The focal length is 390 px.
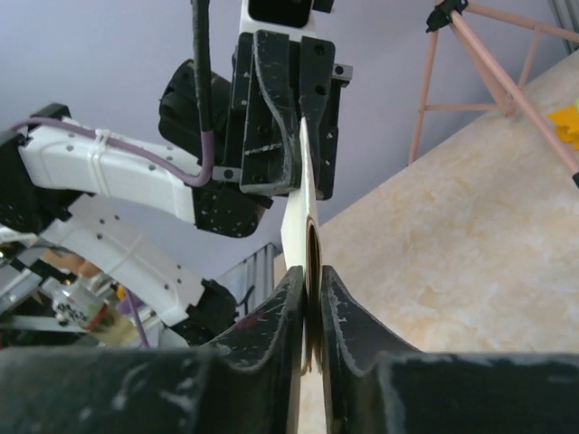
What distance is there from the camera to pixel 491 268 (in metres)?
0.447

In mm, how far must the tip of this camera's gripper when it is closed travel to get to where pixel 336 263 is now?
526

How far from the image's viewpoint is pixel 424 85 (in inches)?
25.71

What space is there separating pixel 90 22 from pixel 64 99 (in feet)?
0.462

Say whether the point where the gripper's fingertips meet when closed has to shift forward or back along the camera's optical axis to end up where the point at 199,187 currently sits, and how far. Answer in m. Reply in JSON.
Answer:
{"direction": "forward", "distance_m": 0.220}

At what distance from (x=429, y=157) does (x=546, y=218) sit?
29.5cm

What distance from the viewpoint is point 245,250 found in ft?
2.935

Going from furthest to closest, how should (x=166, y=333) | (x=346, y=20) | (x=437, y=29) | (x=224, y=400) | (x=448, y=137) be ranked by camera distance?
1. (x=166, y=333)
2. (x=448, y=137)
3. (x=346, y=20)
4. (x=437, y=29)
5. (x=224, y=400)

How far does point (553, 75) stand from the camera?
0.647 metres

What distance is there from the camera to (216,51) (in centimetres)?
68.3

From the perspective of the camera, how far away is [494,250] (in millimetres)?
464

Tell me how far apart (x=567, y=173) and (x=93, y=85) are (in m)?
0.753

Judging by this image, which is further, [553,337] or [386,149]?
[386,149]

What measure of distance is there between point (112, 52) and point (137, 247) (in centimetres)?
37.3

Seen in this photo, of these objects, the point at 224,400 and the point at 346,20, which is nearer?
the point at 224,400

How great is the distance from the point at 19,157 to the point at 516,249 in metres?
0.545

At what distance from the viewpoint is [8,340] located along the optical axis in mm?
2704

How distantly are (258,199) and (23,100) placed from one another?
58.9cm

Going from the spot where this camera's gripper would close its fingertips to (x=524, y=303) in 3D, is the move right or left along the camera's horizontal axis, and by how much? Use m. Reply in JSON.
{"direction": "right", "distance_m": 0.238}

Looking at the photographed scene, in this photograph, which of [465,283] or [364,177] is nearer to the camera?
[465,283]

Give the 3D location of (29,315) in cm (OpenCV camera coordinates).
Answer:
(-171.9, 65.3, 272.8)

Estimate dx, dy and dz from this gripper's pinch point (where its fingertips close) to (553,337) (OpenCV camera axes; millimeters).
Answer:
(239, 92, 196)

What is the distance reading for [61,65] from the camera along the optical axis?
27.07 inches

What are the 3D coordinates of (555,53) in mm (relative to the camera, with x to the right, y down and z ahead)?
(498, -306, 686)

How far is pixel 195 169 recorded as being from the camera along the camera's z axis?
0.385 m

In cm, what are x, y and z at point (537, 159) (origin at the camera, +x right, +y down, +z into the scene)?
(35.3, -8.2, 52.5)

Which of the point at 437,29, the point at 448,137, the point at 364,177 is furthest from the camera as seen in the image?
the point at 364,177
